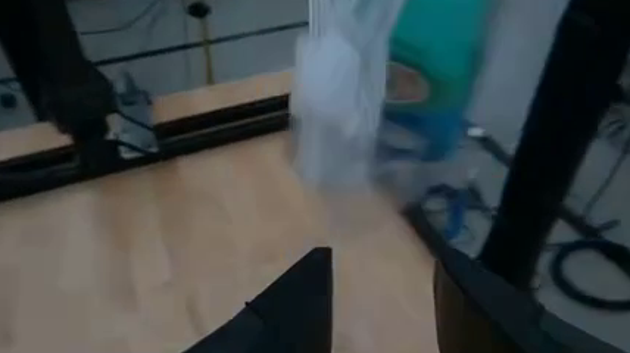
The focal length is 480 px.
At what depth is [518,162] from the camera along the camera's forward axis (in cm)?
111.5

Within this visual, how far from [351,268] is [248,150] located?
10.91 inches

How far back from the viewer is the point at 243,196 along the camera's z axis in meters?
0.673

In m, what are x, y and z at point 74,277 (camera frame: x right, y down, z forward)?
(-0.289, 0.121, 0.576)

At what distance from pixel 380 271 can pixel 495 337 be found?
1.671 ft

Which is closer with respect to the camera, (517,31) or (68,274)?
(68,274)

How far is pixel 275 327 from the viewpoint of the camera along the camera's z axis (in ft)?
0.220

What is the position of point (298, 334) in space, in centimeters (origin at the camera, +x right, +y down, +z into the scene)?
(-0.2, 2.2, 6.6)

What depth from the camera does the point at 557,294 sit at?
58.71 inches

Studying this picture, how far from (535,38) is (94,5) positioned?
9.032 ft

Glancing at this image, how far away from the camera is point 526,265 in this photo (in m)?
1.261

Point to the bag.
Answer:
(356, 38)

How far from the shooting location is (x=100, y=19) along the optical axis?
9.649 ft

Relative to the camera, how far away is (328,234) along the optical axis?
2.007 ft

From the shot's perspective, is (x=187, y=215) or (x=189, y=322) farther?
(x=187, y=215)

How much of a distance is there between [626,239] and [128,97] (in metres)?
1.736

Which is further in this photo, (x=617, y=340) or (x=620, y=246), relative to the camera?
(x=620, y=246)

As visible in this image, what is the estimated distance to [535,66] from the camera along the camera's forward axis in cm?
254.8
